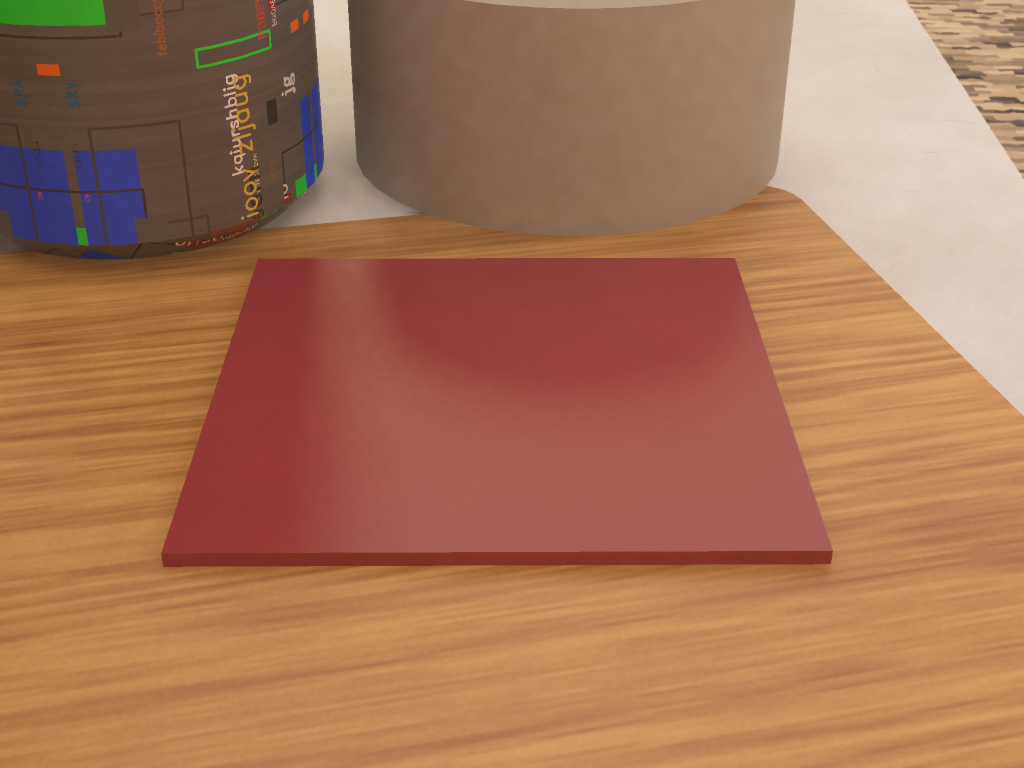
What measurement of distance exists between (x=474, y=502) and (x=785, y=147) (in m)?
0.17

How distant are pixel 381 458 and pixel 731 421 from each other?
0.06 metres

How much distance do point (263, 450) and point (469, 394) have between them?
36mm

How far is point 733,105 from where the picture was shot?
29.4 cm

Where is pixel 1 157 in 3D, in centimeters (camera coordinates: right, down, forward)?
(-9.8, -4.4, 27.1)

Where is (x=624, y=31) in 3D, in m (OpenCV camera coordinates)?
(0.022, -0.069, 0.274)

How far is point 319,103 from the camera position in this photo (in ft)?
1.01

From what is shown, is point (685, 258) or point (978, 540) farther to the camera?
point (685, 258)

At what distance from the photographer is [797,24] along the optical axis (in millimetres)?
429

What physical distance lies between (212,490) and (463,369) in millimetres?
52

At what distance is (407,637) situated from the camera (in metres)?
0.19

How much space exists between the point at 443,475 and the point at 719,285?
0.08 metres

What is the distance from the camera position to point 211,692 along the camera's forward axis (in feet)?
0.58

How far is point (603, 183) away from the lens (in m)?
0.29

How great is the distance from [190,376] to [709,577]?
3.95 inches

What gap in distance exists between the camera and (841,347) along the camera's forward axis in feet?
0.84

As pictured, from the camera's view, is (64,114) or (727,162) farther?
(727,162)

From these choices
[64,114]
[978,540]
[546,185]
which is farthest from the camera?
[546,185]

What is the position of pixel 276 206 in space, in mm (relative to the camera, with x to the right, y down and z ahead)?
(-49, -37, 292)

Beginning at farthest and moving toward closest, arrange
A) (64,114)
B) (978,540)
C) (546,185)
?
1. (546,185)
2. (64,114)
3. (978,540)

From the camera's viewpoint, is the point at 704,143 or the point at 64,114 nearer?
the point at 64,114

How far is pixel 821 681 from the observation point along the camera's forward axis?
0.18 m

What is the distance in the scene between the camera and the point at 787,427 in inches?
8.96
